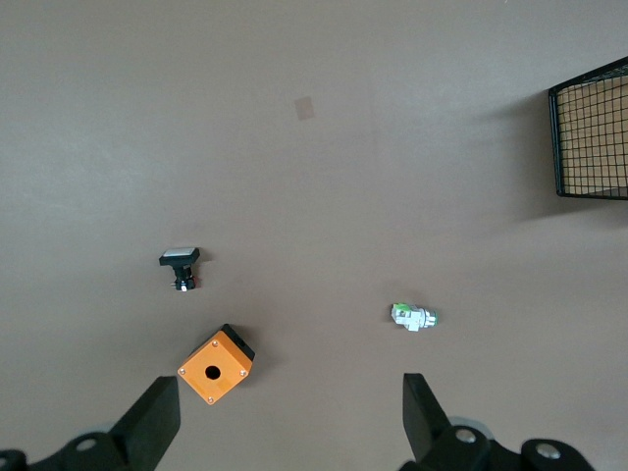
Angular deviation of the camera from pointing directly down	9°
